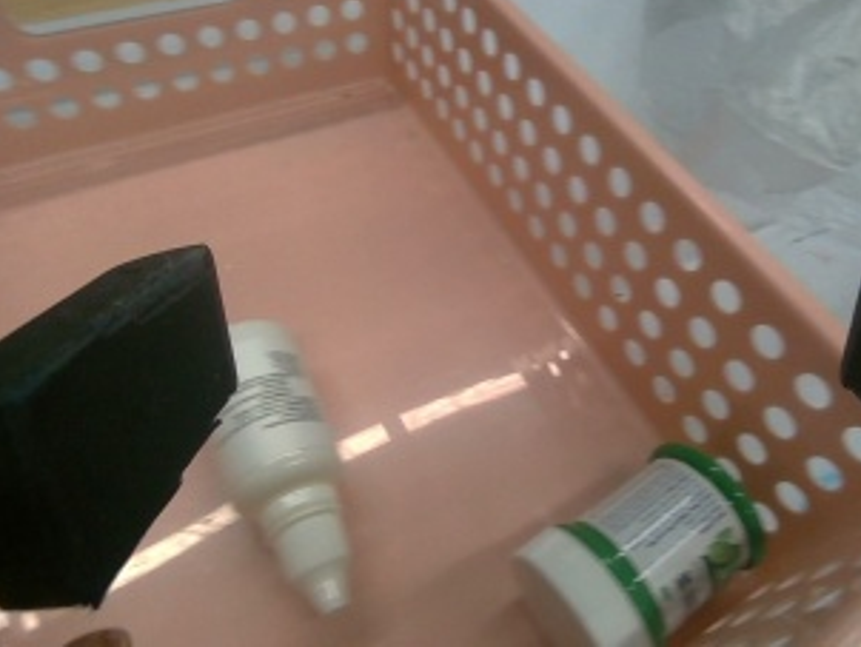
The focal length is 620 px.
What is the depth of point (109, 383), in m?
0.06
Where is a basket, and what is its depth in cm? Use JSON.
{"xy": [340, 126], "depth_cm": 27.8}
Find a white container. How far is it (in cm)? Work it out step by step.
Position in the image: (277, 454)
Endpoints: (240, 323), (322, 611)
Span in the image = √((322 − 240)² + (611 − 323)²) = 299 px
Real span ≈ 8.2 cm
Depth = focal length × real span / span in the image = 620 × 8.2 / 299 = 17.0 cm
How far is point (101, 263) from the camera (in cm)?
22.4
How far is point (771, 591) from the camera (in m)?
0.15
